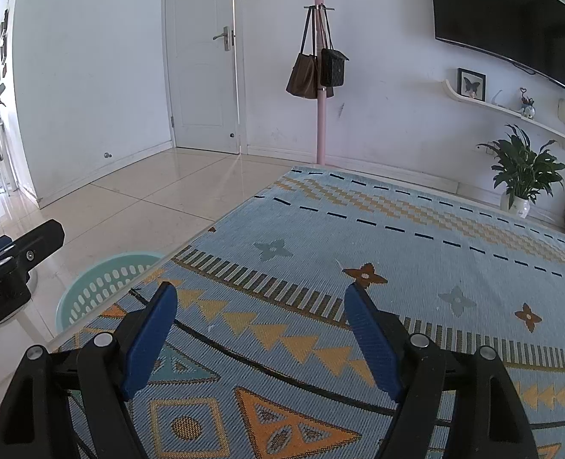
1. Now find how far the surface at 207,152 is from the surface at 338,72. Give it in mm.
1242 mm
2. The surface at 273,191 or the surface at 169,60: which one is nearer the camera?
the surface at 273,191
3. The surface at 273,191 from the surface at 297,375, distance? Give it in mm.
286 mm
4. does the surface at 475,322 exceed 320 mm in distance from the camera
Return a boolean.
false
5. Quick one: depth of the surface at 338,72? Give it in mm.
1168 mm
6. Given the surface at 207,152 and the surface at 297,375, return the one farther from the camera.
the surface at 207,152
